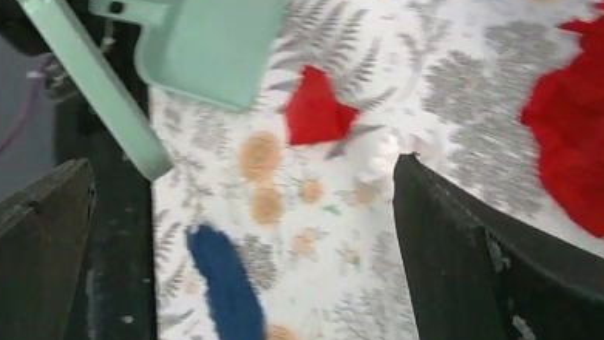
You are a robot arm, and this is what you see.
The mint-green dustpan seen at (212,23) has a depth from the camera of 56.2 cm.
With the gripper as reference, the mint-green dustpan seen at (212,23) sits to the left.
